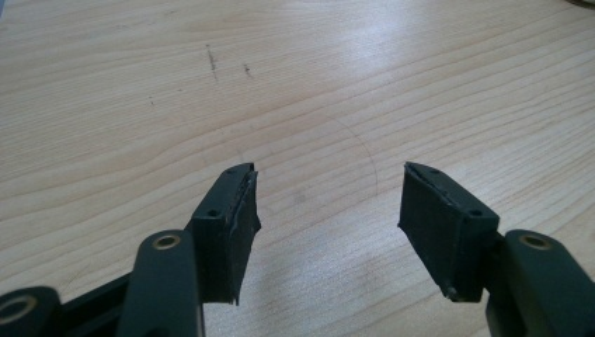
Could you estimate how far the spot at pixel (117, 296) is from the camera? The camera sees the spot at pixel (117, 296) at a depth of 63 mm.
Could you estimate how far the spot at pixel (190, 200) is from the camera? The camera sees the spot at pixel (190, 200) at a depth of 153 mm.
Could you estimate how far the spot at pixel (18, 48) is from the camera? The camera sees the spot at pixel (18, 48) at a depth of 229 mm.
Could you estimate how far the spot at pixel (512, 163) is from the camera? The camera sees the spot at pixel (512, 163) at a depth of 156 mm.
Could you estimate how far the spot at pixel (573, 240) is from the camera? The camera sees the spot at pixel (573, 240) at a depth of 133 mm.
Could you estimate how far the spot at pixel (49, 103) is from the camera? The camera sees the spot at pixel (49, 103) at a depth of 195 mm.
